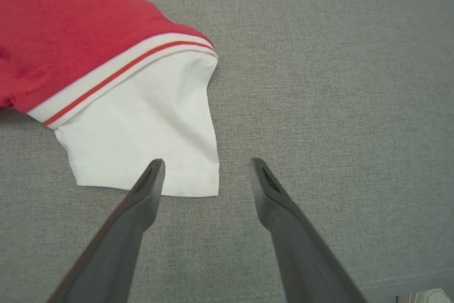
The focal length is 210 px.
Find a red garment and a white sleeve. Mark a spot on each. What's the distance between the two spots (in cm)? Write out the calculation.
Red garment: pixel (13, 45), depth: about 14.1 cm
White sleeve: pixel (145, 123), depth: about 16.4 cm
Offset in the image plane: about 10.1 cm
Depth offset = 16.4 - 14.1 = 2.3 cm
Total distance = sqrt(offset in the image plane^2 + depth offset^2) = sqrt(10.1^2 + 2.3^2) = 10.4 cm
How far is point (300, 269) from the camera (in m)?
0.061
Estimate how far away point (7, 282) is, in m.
0.154
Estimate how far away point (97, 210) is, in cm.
15.7
